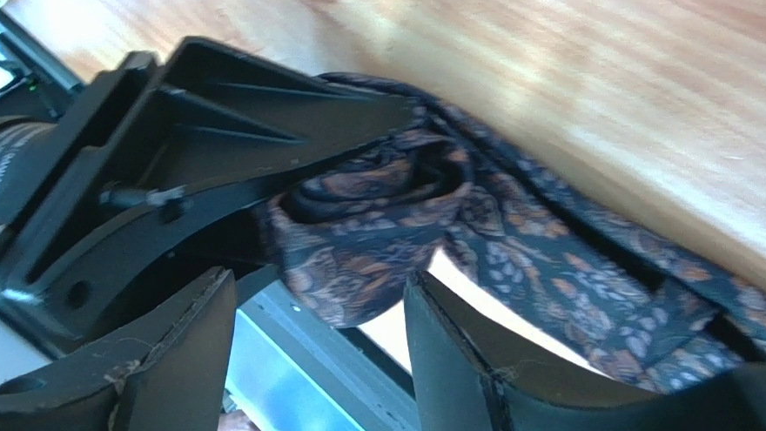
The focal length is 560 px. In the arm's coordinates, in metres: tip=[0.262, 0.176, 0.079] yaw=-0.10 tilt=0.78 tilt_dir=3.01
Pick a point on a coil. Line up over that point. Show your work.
Coil: pixel (382, 215)
Spot straight below the gripper: (444, 169)
Offset right in the picture ≈ -0.004 m
Offset up in the picture ≈ -0.005 m
Picture right, in the arm's axes = (cos(yaw), sin(yaw)) = (cos(-0.10), sin(-0.10)) = (0.995, -0.100)
Picture up, in the arm's axes = (-sin(yaw), cos(yaw)) = (0.100, 0.995)
Move = offset right · picture right + offset up · picture up = -0.004 · (0.995, -0.100) + (-0.005) · (0.100, 0.995) = (-0.004, -0.005) m
Target = tip + move = (0.262, 0.176) + (-0.004, -0.005) = (0.258, 0.171) m
Distance to move = √((-0.004)² + (-0.005)²) = 0.006 m
Lined up before the move (within 0.02 m)? 0.006 < 0.02, so yes
